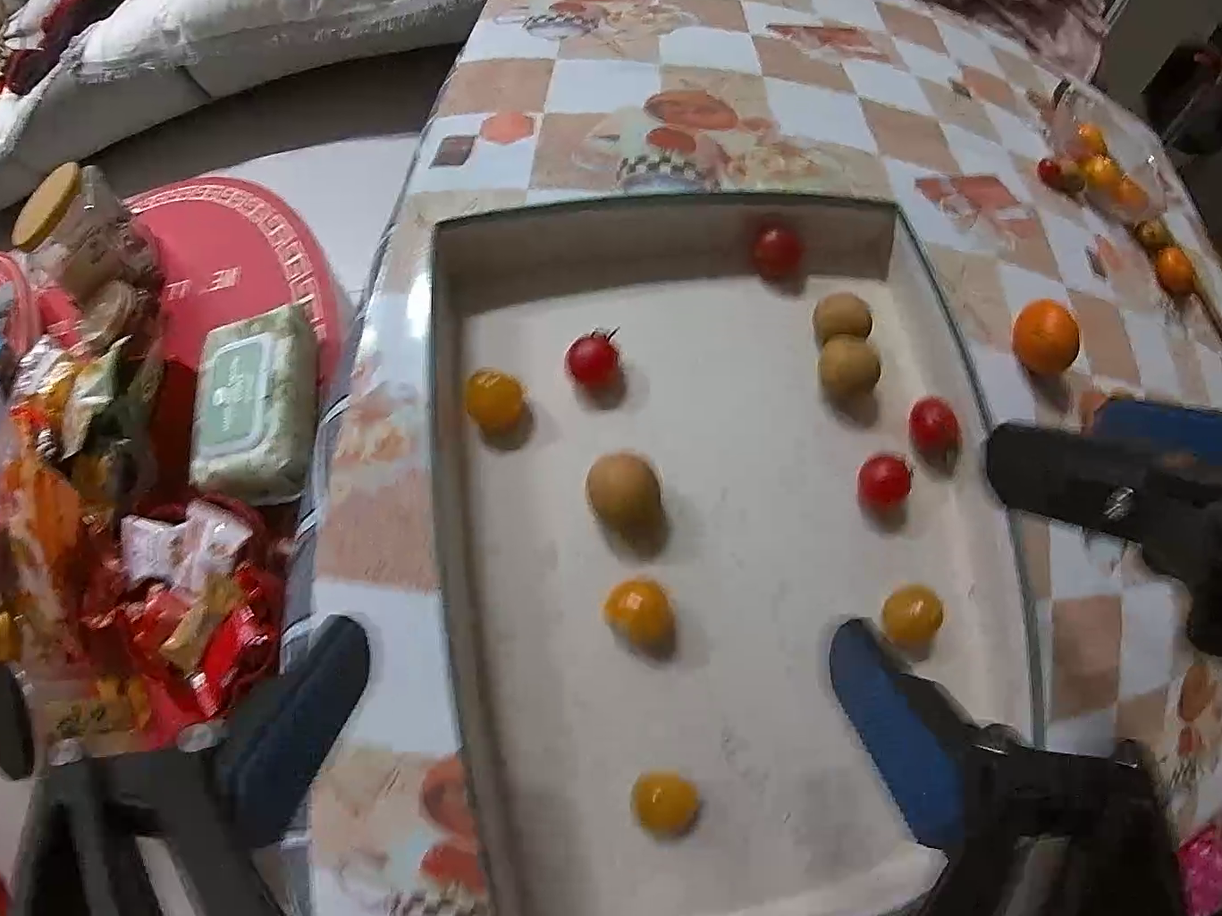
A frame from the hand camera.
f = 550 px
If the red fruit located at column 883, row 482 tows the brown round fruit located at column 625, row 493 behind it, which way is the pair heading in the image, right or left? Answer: right
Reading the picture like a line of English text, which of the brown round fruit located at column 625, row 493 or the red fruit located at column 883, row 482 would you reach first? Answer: the brown round fruit
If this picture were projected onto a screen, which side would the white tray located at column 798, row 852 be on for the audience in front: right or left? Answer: right
